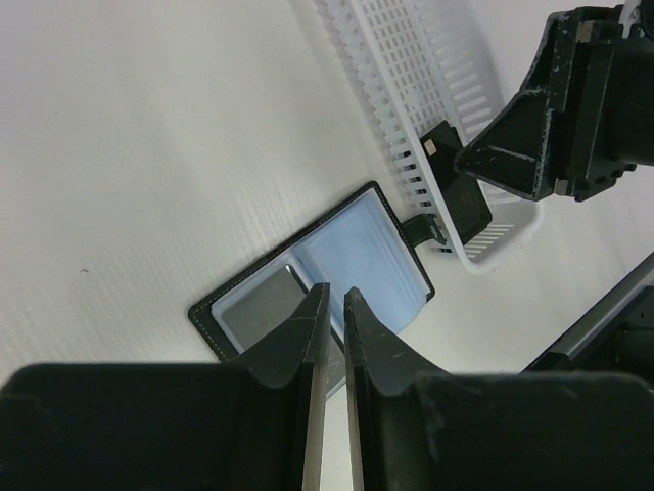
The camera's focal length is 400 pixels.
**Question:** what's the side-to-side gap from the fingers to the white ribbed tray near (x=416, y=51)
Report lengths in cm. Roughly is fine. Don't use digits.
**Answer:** Six centimetres right.

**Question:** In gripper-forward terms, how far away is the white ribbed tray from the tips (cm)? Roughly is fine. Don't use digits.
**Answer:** Twenty-four centimetres.

